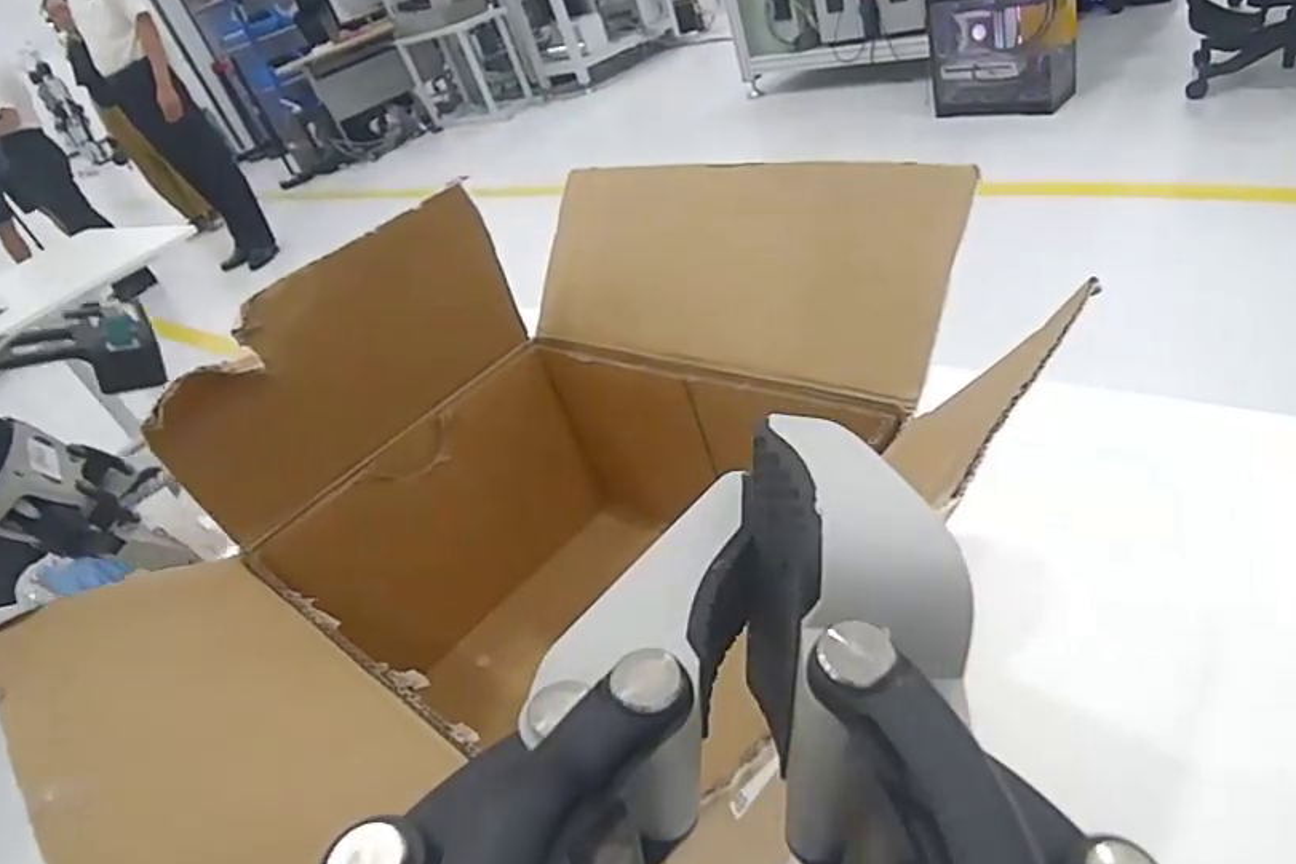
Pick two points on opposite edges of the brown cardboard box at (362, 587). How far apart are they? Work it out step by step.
Actual size ≈ 43.1 cm
Endpoints: (40, 843), (898, 164)
Apparent size = √((898 − 40)² + (843 − 164)²) = 1094 px
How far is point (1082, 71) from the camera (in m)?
2.893
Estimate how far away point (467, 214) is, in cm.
47.5
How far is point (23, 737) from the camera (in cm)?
27.5
